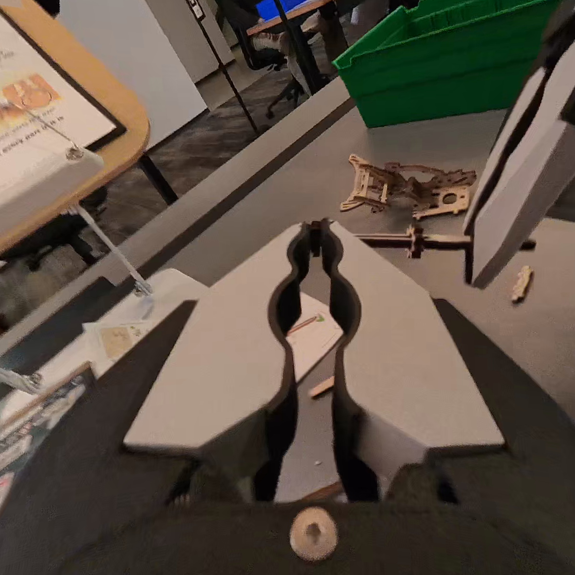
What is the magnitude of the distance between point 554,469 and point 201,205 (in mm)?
615

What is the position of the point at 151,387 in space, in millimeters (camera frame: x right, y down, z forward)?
(-25, 18, 77)

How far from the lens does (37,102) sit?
330 millimetres

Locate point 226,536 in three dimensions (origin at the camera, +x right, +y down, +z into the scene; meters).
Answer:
(-0.007, 0.031, 0.052)

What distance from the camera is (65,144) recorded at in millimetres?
314

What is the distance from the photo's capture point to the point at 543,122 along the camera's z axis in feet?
0.406

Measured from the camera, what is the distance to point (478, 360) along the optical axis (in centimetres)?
7.7

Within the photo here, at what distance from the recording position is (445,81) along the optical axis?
1.388 ft

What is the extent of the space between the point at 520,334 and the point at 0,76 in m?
0.444

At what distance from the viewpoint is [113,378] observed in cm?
7.9

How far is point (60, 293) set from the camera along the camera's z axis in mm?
618

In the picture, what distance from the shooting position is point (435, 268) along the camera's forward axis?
0.292m

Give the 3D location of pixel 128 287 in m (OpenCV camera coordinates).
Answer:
(-0.205, -0.003, 0.525)

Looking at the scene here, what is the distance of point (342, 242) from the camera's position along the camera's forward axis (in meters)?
0.116
